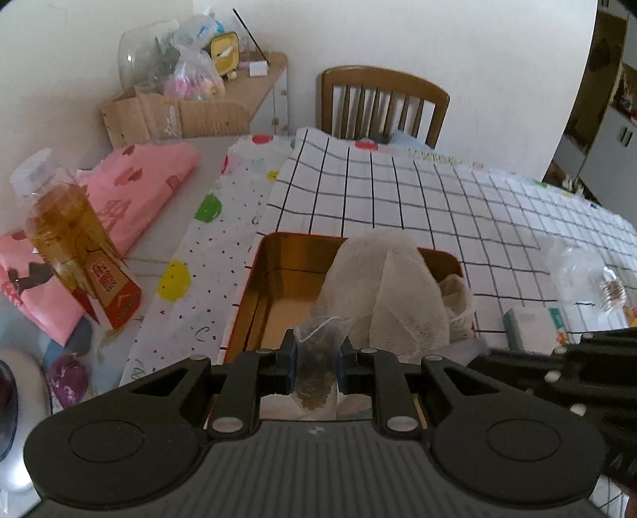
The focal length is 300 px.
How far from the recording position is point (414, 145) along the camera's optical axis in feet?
3.054

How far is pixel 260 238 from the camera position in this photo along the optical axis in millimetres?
338

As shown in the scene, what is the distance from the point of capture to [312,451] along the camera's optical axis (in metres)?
0.050

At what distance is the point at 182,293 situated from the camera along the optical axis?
0.288 metres

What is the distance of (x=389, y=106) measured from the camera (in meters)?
0.948

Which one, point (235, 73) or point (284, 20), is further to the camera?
point (284, 20)

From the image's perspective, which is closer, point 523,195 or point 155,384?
point 155,384

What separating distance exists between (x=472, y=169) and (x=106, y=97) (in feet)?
2.589

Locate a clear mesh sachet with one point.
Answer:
(317,365)

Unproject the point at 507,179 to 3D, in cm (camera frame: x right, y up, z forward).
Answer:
(36.8, 16.6, 47.3)

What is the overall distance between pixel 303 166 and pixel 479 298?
0.293 m

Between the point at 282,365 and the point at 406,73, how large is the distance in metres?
1.047

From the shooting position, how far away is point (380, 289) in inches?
8.76

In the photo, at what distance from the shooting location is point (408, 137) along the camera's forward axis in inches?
37.86

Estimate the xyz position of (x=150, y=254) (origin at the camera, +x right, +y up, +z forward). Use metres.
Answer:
(-0.199, 0.013, 0.321)

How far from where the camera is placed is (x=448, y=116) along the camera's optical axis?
1.015 metres

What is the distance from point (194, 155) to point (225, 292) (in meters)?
0.257

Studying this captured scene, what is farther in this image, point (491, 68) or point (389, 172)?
point (491, 68)
